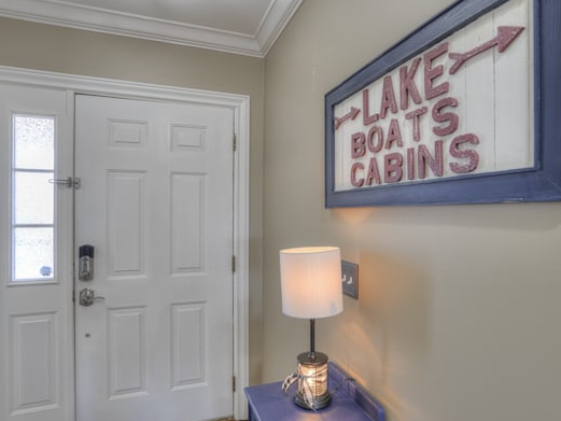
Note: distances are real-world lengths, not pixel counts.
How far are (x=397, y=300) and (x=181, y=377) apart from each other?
5.50 feet

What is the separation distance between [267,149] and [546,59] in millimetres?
1719

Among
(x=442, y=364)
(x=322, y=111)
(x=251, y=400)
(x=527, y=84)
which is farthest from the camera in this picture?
(x=322, y=111)

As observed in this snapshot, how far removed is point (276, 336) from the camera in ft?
6.66

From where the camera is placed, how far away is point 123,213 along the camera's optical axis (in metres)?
2.08

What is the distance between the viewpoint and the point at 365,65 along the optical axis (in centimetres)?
116

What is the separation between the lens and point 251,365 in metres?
2.29

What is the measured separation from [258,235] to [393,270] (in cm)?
136

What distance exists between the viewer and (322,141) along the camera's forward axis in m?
1.48

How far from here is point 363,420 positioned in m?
1.06

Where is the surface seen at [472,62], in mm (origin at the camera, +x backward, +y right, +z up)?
(-772, 422, 324)

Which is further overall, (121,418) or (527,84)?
(121,418)

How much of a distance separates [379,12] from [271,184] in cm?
117

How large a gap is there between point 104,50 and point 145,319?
1562 millimetres

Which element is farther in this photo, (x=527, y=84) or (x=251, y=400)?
(x=251, y=400)

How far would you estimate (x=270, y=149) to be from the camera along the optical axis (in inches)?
85.5

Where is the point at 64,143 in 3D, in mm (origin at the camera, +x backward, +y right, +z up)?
(-1990, -1175, 363)

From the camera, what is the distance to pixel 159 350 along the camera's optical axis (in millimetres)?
2136

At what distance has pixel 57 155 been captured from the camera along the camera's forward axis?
198 centimetres

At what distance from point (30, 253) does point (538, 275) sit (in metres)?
2.23

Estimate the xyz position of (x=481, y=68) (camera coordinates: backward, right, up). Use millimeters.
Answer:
(-751, 432, 304)

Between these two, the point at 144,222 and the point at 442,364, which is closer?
the point at 442,364

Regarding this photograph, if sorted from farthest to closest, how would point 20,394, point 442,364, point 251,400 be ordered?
point 20,394 > point 251,400 > point 442,364
